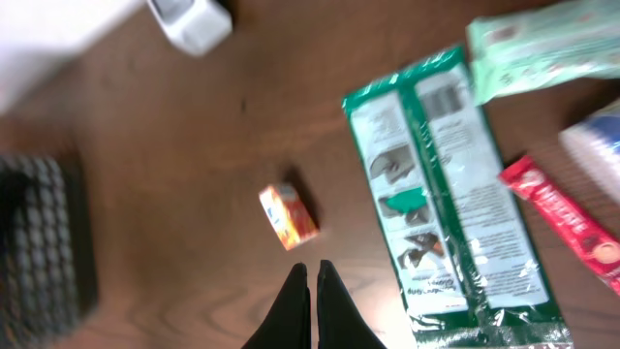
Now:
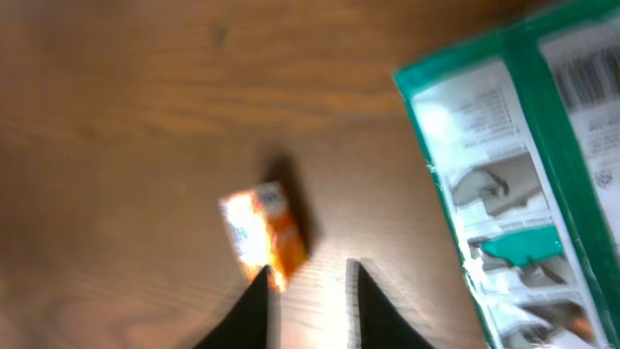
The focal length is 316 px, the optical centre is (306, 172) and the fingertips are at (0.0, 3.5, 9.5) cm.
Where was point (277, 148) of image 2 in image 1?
[288, 163]
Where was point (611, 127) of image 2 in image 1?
[450, 129]
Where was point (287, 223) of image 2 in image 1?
[297, 205]
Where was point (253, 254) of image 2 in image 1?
[278, 223]
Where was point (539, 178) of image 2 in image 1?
[413, 159]
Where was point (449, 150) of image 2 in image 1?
[367, 145]
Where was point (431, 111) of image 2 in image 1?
[359, 122]
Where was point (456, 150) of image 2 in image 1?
[370, 145]
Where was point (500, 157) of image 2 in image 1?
[393, 148]
